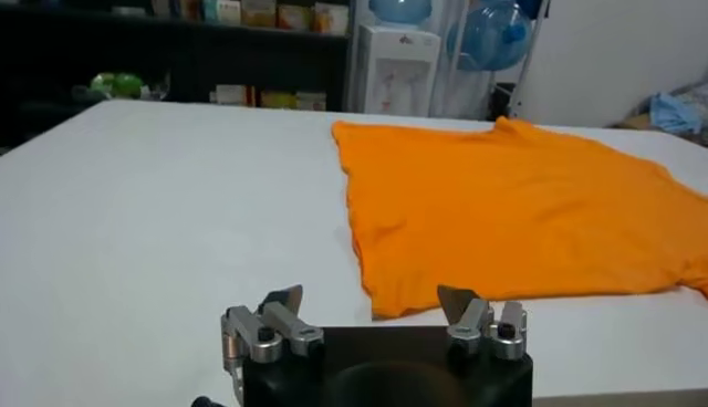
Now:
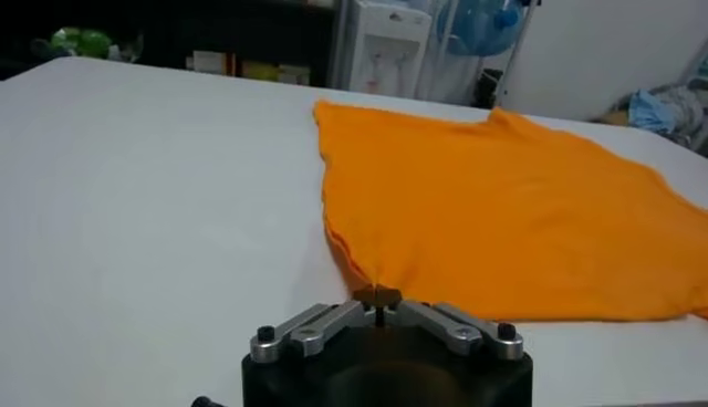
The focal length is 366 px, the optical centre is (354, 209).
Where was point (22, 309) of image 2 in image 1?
[89, 317]
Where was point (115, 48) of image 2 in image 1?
[146, 88]
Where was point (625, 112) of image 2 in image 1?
[646, 115]
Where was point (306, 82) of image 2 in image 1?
[323, 106]
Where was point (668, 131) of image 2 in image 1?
[695, 130]
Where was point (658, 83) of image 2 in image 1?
[679, 84]
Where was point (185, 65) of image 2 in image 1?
[209, 99]
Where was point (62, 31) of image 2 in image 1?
[99, 77]
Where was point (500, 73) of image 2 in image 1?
[513, 86]
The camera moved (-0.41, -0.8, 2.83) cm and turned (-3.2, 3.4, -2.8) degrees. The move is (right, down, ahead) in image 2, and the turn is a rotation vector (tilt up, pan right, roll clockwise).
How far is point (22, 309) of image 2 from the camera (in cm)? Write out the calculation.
Match in image 1: (89, 317)
Lens distortion: small
With the camera's turn undone = (89, 317) rotated by (3.2, -3.4, 2.8) degrees = (54, 286)
Shift in x = 54 − 22 = 32 px
Pixels from centre = 54 − 354 = -300 px
Depth = (focal length × move right − pixels from centre × move ahead) ÷ shift = (366 × (-0.41) − (-300) × 2.83) ÷ 32 = (-150.06 − (-849)) ÷ 32 = 698.94 ÷ 32 = 21.8 cm
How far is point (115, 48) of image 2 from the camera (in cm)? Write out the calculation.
Match in image 1: (146, 88)
Lens distortion: small
With the camera's turn undone = (146, 88) rotated by (3.2, -3.4, 2.8) degrees = (118, 49)
Shift in x = 118 − 115 = 3 px, too small to triangulate
Estimated depth ≈ 140.3 cm
